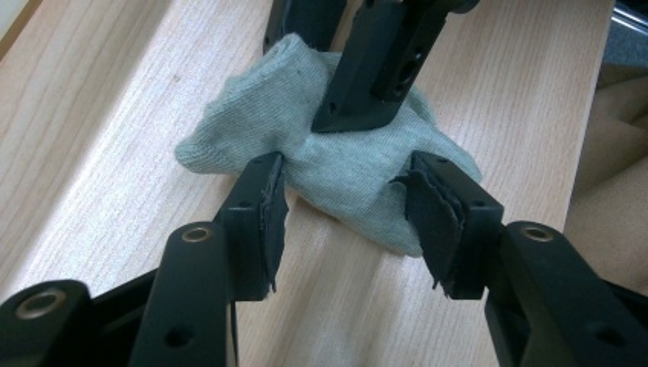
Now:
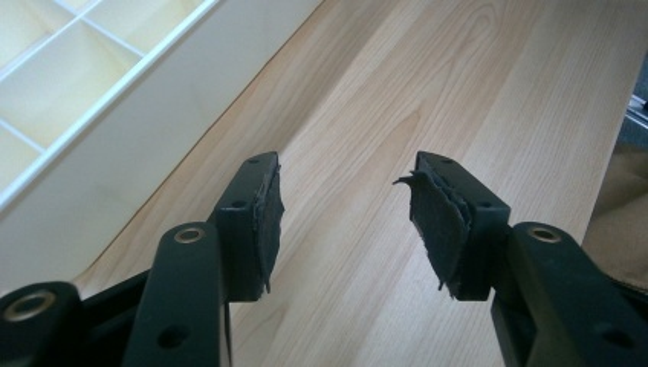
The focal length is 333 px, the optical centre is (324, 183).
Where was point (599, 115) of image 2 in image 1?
[572, 47]
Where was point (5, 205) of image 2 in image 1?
out of view
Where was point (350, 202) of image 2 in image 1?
hidden
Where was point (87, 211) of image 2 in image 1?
out of view
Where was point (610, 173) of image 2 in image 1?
[588, 120]
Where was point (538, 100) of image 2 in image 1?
[477, 39]
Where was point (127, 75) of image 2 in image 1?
out of view
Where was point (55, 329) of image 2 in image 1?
on the gripper
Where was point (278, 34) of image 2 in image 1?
out of view
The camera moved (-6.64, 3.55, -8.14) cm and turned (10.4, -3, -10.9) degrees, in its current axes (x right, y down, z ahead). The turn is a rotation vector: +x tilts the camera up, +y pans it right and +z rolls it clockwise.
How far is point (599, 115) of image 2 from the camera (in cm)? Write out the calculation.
Match in image 1: (572, 47)
Lens distortion: small
Corrected for the turn = (572, 47) rotated by (-10.4, 3, 10.9) degrees = (604, 159)
Shift in y = 159 − 115 = 44 px
Pixels from centre = 159 − 183 = -24 px
Depth = (focal length × move down − pixels from centre × move ahead) ÷ shift = (333 × 3.55 − (-24) × (-8.14)) ÷ 44 = (1182.15 − 195.36) ÷ 44 = 986.79 ÷ 44 = 22.4 cm
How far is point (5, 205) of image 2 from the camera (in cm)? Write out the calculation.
Match in image 1: out of view, so can't triangulate
Depth ≈ 9.7 cm
